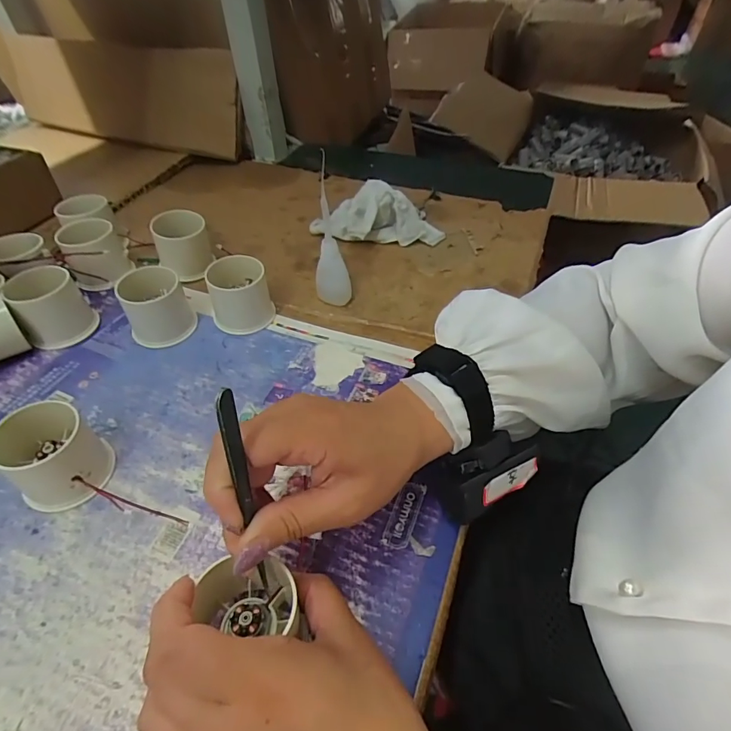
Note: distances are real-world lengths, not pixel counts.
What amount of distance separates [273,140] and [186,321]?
40.1 cm

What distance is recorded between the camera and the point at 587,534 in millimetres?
244

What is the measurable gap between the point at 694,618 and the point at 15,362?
0.474 meters

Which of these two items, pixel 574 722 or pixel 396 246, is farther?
pixel 396 246

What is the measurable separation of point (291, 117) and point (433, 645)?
1011 millimetres

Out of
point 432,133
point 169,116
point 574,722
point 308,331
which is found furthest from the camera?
point 432,133

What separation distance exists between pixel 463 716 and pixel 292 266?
40.4 centimetres

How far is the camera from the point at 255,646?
0.179m

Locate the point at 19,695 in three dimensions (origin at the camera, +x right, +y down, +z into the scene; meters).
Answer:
(-0.174, 0.166, 0.221)

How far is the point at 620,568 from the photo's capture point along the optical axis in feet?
0.708

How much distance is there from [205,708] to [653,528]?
0.695 feet

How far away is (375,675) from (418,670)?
0.049 m

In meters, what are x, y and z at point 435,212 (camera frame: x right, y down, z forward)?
(0.089, -0.194, 0.555)

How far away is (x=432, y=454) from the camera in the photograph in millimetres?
258

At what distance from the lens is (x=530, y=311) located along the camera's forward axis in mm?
301

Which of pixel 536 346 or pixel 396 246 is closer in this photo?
pixel 536 346

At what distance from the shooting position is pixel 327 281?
410 millimetres

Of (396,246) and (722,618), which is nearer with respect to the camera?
(722,618)

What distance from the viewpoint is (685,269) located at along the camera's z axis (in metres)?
0.266

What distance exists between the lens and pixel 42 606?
249mm

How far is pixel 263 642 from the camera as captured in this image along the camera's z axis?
0.182 meters

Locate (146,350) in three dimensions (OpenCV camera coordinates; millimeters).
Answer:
(-193, -13, 386)

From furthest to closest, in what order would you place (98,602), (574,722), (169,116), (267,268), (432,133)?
(432,133) → (169,116) → (267,268) → (98,602) → (574,722)
